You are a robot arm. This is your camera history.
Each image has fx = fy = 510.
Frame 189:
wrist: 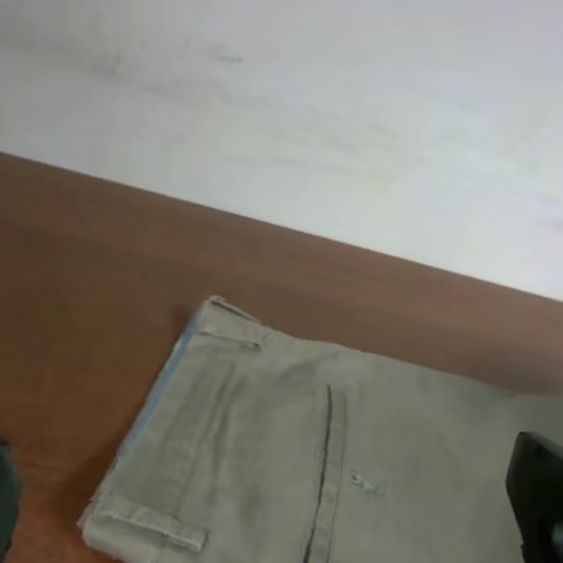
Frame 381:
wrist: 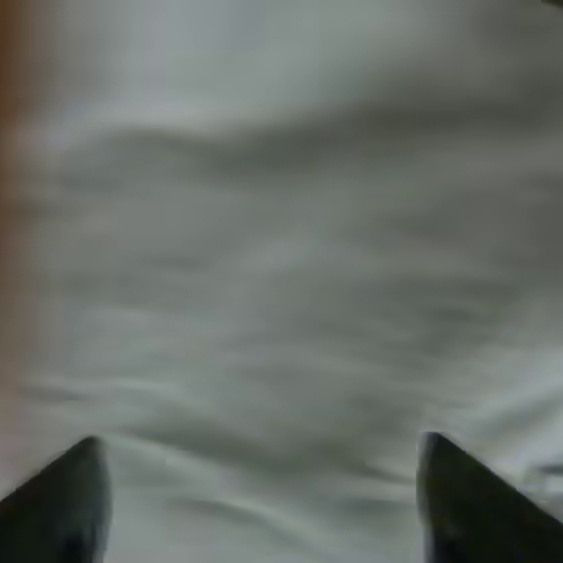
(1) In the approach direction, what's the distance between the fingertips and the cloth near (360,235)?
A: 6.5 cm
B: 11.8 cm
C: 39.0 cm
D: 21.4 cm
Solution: B
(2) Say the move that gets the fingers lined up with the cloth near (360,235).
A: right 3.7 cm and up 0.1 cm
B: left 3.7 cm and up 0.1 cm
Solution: A
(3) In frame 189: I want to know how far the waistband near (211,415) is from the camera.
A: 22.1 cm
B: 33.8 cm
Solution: B
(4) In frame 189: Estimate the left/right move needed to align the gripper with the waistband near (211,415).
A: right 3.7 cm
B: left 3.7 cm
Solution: B
